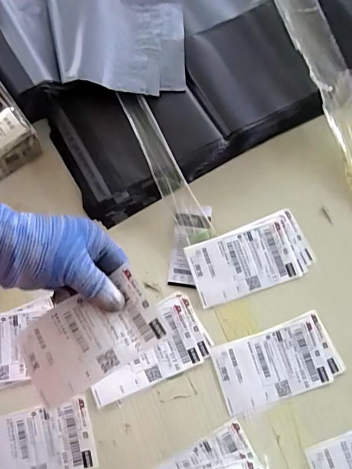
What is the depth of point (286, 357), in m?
0.46
